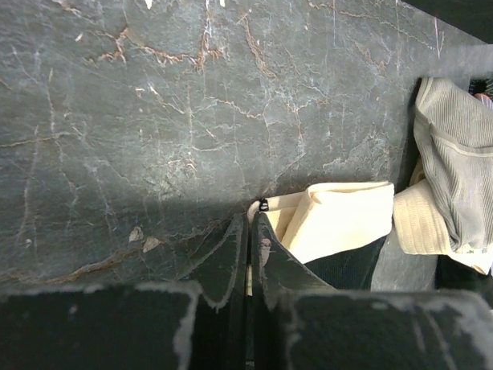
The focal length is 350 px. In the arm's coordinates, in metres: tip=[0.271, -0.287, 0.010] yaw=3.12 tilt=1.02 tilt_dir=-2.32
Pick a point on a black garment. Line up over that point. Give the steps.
Black garment: pixel (458, 277)
Spot straight below the gripper: (240, 218)
Offset right in the image: about 0.357 m
Offset up in the image: about -0.157 m
Image right, in the arm's axes = (cos(yaw), sin(yaw)) = (cos(3.12), sin(3.12)) = (-1.000, 0.022)
Image up, in the arm's axes = (-sin(yaw), cos(yaw)) = (-0.022, -1.000)
Move = offset right * image right + offset up * image up = 0.357 * (-1.000, 0.022) + (-0.157) * (-0.022, -1.000) = (-0.354, 0.165) m
Target = tip + move = (0.271, -0.287) + (-0.354, 0.165) = (-0.083, -0.122) m
Distance to move = sqrt((-0.354)^2 + 0.165^2) = 0.391 m
Lined up already (within 0.02 m)? 0.391 >= 0.02, so no
